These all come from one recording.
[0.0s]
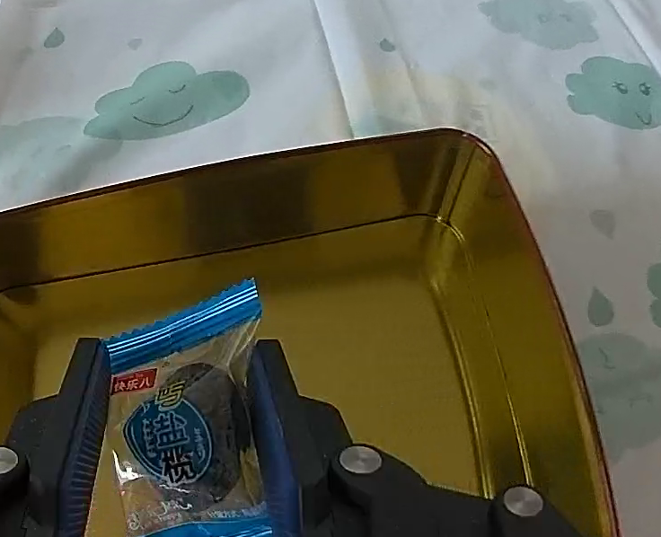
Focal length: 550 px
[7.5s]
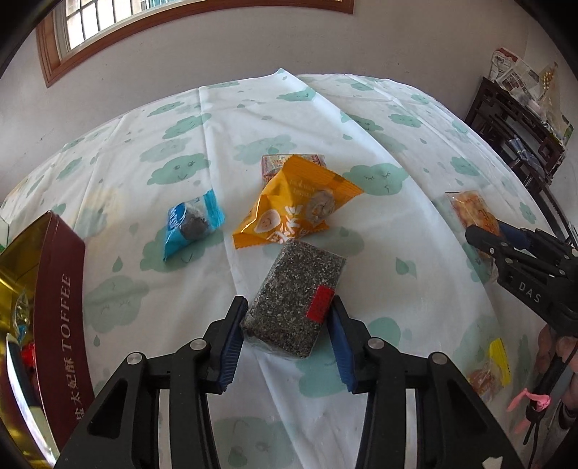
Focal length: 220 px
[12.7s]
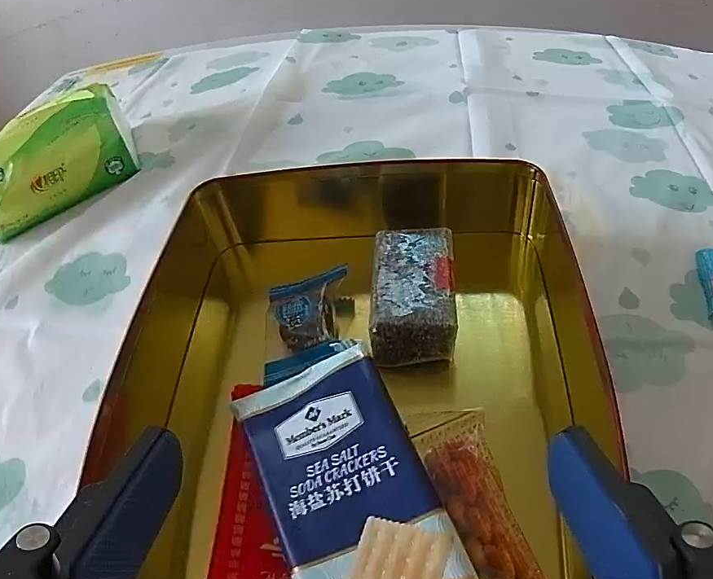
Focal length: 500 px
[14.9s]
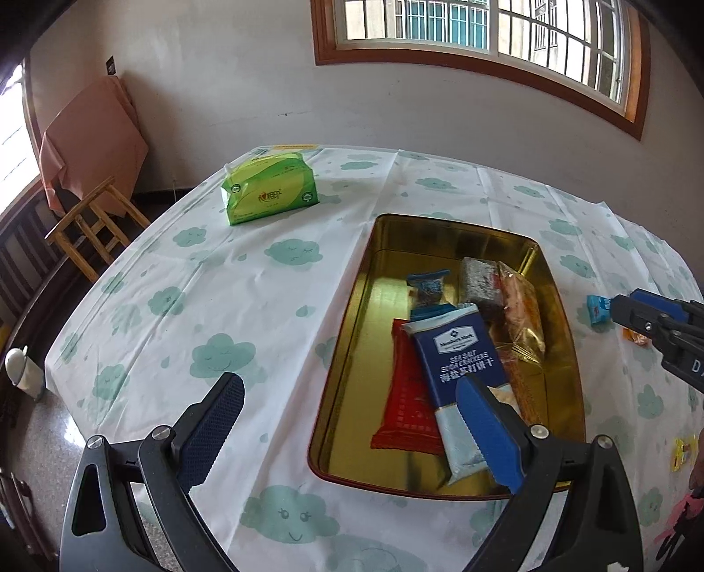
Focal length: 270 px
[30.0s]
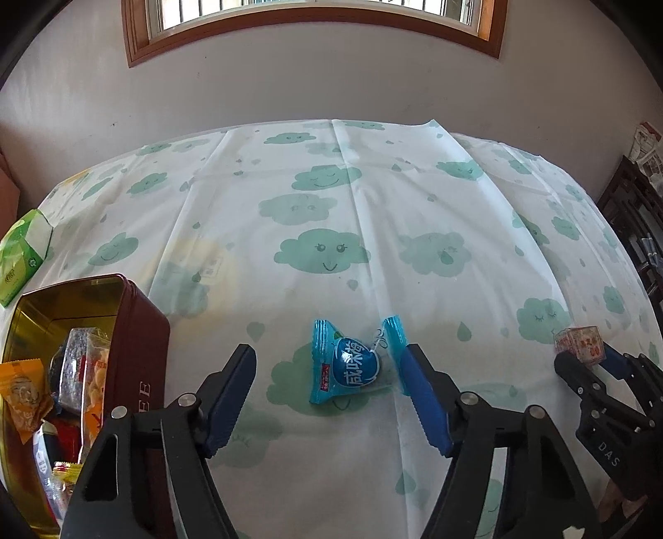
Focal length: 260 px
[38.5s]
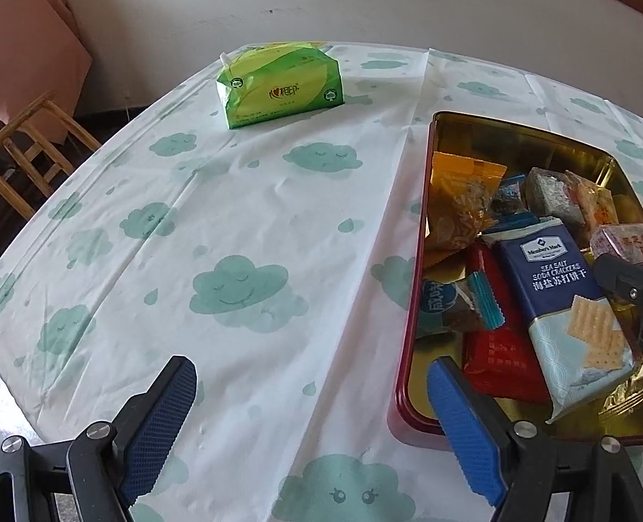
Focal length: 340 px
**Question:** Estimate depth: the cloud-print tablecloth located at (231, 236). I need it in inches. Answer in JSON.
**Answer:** {"result_in": 9.8}

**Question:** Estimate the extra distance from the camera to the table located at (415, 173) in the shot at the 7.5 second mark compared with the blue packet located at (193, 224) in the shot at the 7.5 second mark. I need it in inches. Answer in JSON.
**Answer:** {"result_in": 2.7}

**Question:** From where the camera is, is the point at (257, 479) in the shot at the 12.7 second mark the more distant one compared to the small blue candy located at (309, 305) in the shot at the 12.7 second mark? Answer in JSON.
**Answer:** {"result": false}

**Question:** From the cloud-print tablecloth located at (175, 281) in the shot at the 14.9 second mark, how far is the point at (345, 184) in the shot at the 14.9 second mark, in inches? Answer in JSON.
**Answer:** {"result_in": 11.6}

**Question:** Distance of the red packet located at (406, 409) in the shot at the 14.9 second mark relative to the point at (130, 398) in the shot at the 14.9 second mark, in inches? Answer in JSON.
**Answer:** {"result_in": 10.1}

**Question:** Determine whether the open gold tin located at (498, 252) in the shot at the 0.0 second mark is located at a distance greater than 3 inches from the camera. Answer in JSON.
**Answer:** {"result": true}

